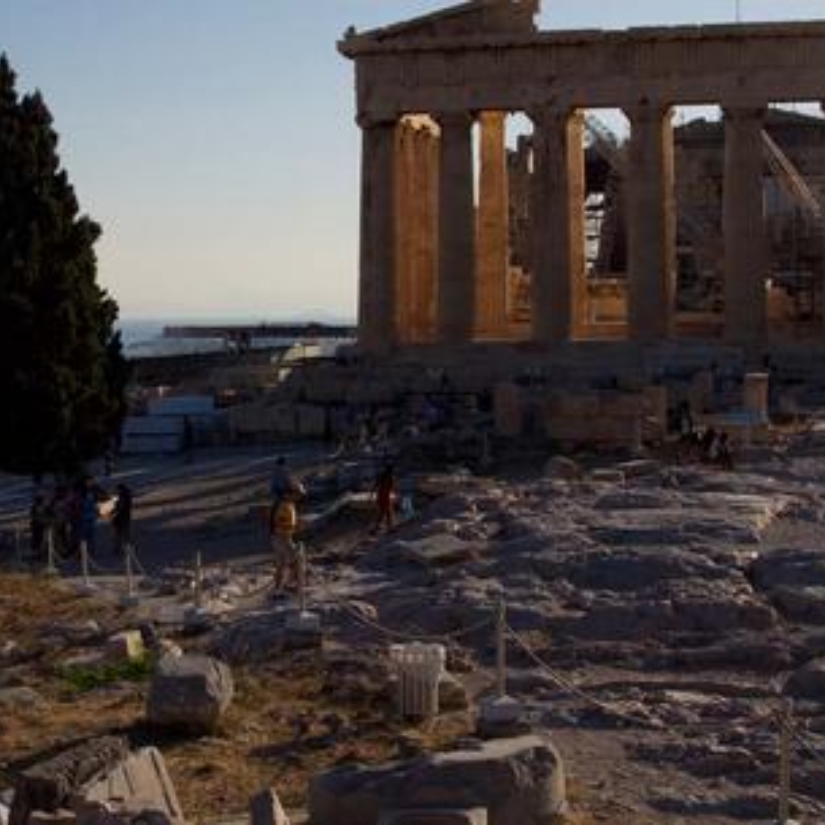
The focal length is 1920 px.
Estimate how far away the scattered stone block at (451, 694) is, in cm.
1628.1
